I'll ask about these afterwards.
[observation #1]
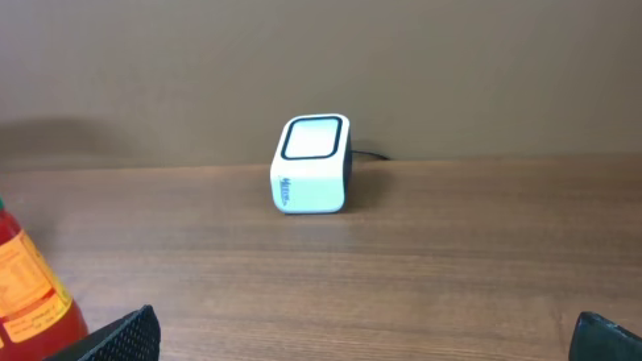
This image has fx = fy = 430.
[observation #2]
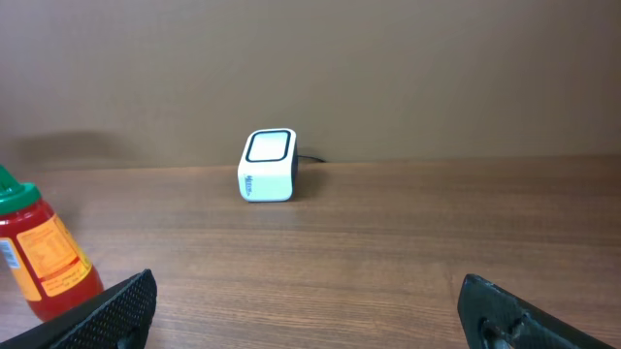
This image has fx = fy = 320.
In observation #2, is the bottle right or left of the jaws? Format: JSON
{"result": "left"}
